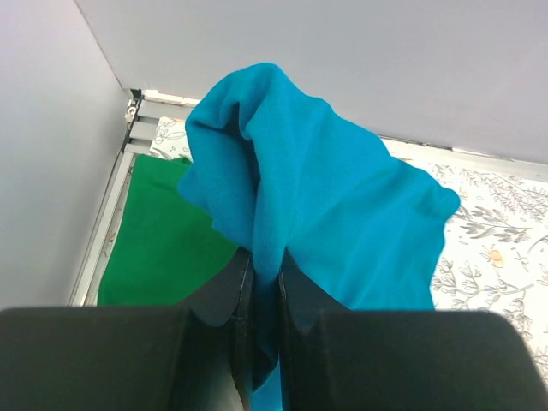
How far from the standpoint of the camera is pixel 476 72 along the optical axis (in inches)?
11.23

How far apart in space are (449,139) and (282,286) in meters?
0.361

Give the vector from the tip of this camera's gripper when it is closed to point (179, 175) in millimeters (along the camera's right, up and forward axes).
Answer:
(-80, 48, 163)

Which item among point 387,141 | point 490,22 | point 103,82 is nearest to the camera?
point 490,22

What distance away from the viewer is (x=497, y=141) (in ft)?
1.206

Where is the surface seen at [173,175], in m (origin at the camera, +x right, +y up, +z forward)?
(-0.087, 0.030, 0.311)

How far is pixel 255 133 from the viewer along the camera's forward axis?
11.3 cm

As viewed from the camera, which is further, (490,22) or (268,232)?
(490,22)

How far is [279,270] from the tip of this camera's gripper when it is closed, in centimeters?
4.2

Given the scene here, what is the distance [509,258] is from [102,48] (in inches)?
17.57

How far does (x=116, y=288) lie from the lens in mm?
279

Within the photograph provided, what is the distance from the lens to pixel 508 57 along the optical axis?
0.873 ft

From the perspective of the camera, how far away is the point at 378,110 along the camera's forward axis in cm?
35.1

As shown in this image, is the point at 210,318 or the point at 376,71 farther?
the point at 376,71

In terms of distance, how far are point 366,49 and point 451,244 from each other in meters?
0.203

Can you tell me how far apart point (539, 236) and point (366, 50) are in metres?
0.259

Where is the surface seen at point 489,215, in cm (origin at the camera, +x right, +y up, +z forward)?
(22.9, -0.7, 34.3)

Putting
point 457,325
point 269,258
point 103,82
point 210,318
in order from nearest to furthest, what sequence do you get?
point 457,325 < point 210,318 < point 269,258 < point 103,82

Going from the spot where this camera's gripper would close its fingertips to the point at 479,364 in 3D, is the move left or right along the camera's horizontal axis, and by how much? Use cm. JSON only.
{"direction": "right", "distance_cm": 2.0}

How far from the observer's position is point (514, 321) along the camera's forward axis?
3.1 centimetres

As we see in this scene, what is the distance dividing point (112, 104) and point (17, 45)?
14.1cm

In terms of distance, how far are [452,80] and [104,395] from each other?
350 millimetres

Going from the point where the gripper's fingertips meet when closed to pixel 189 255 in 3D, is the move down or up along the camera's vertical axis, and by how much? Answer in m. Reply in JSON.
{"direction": "down", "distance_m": 0.022}

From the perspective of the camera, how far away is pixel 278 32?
0.277 meters

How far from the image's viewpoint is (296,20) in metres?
0.262

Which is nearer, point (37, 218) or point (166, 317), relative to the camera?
point (166, 317)

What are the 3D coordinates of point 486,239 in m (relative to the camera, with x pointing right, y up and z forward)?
(0.220, -0.031, 0.334)
